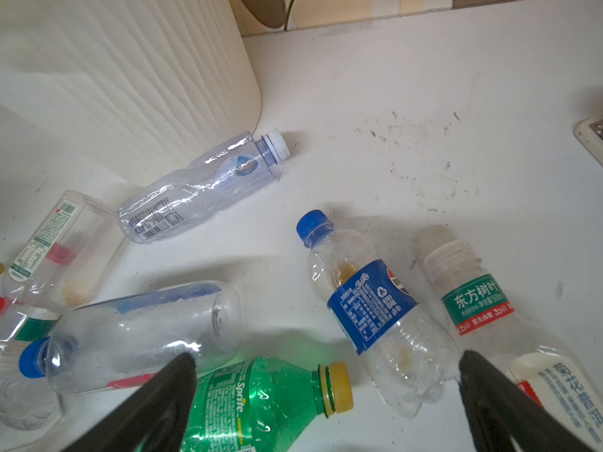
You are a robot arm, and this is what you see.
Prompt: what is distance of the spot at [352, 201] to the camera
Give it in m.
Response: Somewhere near 0.282m.

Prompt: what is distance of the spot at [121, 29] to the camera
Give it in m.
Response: Somewhere near 0.197m.

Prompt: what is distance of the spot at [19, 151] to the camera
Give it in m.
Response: Somewhere near 0.463m.

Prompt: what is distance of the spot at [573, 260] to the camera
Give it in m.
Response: Somewhere near 0.209m.

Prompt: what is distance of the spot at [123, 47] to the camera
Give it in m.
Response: Somewhere near 0.205m.

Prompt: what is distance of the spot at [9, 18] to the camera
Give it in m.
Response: Somewhere near 0.165m.

